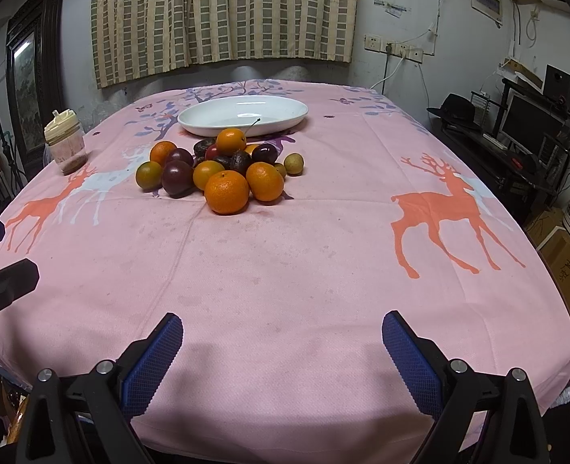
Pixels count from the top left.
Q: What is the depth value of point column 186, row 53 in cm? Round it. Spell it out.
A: eighty-eight centimetres
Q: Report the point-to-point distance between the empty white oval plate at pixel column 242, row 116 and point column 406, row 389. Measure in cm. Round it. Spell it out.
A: fifty-four centimetres
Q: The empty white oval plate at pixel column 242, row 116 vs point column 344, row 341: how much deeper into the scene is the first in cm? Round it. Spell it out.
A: thirty-six centimetres
